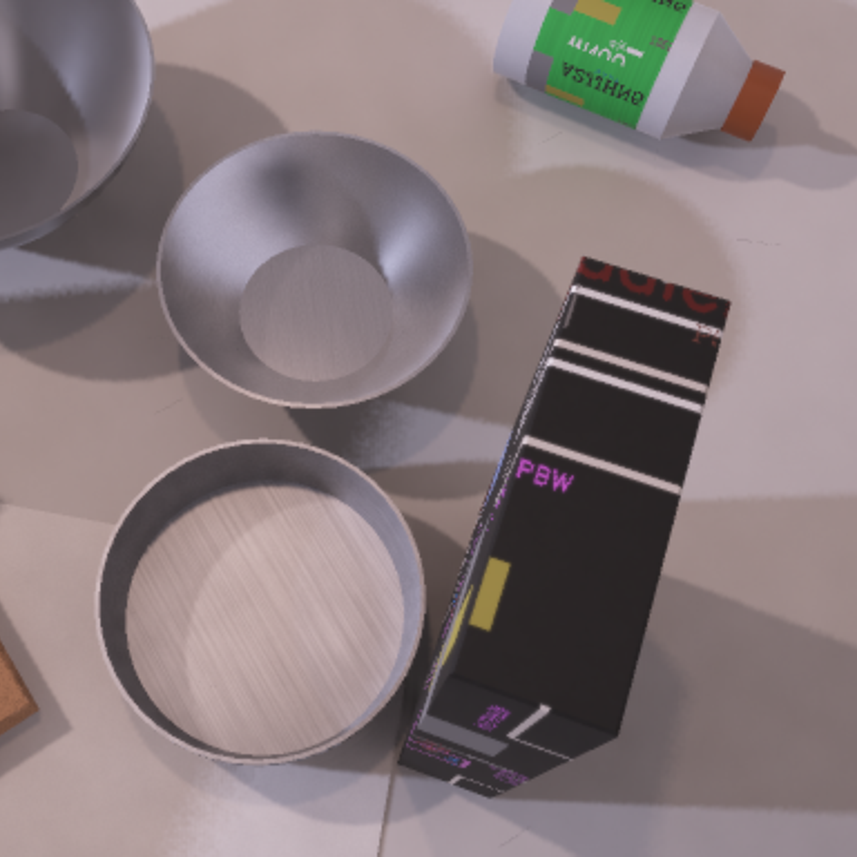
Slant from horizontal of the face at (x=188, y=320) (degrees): 58
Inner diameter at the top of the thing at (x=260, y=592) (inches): 4.3
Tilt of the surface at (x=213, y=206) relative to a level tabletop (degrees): 58
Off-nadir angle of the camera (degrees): 22
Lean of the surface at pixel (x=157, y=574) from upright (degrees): 90
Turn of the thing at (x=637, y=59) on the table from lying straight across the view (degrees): 25
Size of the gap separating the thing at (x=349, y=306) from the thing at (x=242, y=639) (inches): 0.5
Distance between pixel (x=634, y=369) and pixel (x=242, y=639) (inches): 8.2
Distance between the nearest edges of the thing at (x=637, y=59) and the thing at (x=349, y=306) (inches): 3.0
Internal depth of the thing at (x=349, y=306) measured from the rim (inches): 1.5
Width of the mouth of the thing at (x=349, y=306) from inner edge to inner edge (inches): 4.4
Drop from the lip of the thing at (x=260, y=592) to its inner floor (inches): 1.1
